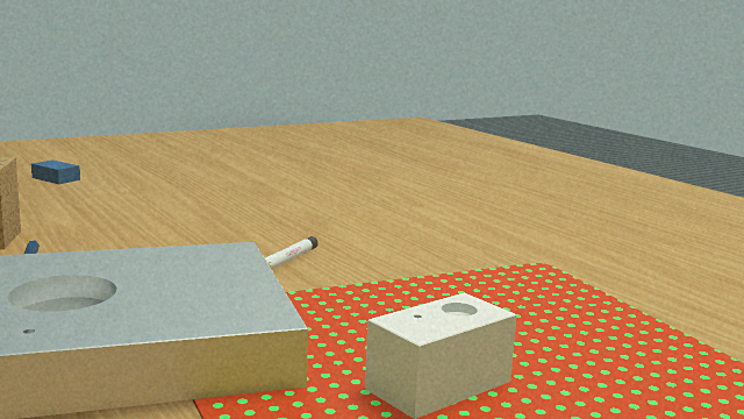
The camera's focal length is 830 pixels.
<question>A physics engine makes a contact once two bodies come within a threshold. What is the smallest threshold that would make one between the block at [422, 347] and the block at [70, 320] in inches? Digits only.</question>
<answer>1.1</answer>
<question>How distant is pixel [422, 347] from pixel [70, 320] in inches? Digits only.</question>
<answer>6.6</answer>
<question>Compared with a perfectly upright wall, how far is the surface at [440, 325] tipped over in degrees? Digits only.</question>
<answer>90</answer>
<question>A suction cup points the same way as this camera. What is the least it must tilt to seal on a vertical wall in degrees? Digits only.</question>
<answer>15</answer>
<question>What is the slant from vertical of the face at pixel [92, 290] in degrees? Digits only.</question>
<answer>0</answer>
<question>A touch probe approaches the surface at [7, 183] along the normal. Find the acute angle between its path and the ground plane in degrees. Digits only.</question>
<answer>0</answer>
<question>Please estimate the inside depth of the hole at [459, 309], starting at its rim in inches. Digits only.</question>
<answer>0.2</answer>
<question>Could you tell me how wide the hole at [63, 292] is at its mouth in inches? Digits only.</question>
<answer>2.1</answer>
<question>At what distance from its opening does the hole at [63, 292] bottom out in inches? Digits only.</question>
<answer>0.5</answer>
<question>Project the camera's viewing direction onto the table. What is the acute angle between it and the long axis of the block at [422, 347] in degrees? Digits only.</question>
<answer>50</answer>
